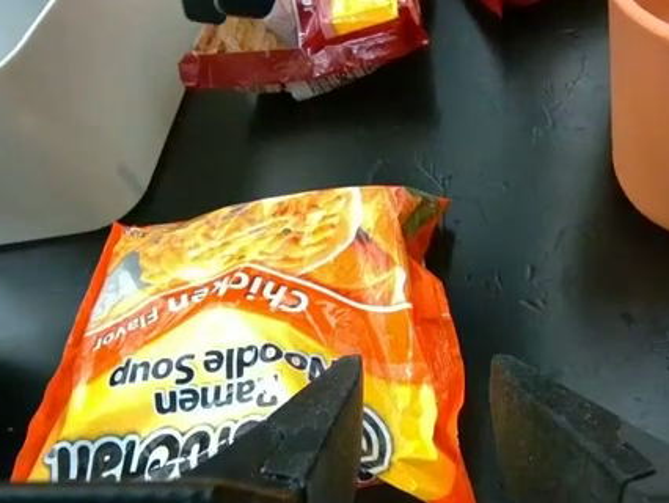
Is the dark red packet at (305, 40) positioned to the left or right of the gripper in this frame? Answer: left
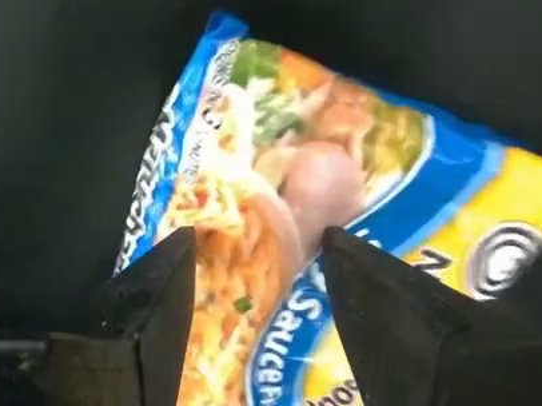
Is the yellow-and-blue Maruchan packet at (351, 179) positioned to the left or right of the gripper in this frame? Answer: right
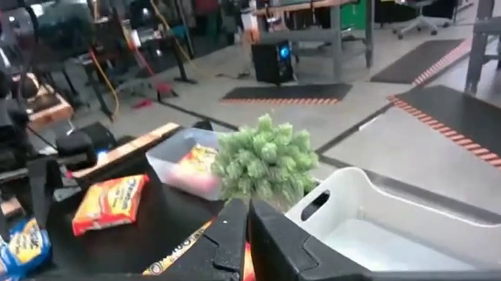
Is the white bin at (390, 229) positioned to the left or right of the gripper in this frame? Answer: right
